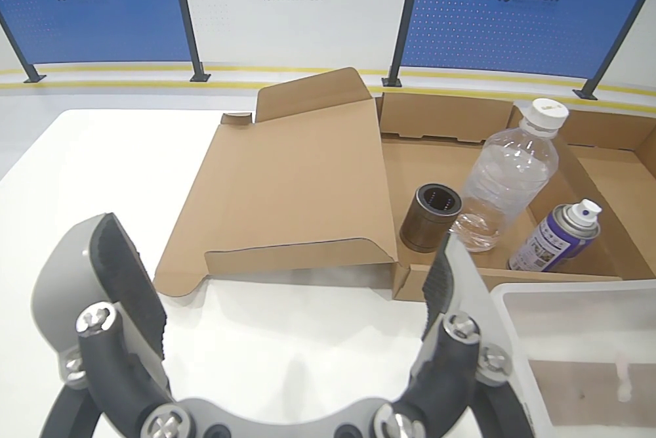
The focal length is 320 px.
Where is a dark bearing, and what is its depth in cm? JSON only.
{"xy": [429, 218], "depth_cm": 33.6}
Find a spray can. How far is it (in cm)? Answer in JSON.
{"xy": [557, 242], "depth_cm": 29.2}
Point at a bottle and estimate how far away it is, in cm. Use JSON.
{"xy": [508, 186], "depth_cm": 29.7}
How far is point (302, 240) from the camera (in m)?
0.346
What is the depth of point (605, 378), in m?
0.279
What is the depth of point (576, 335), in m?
0.307
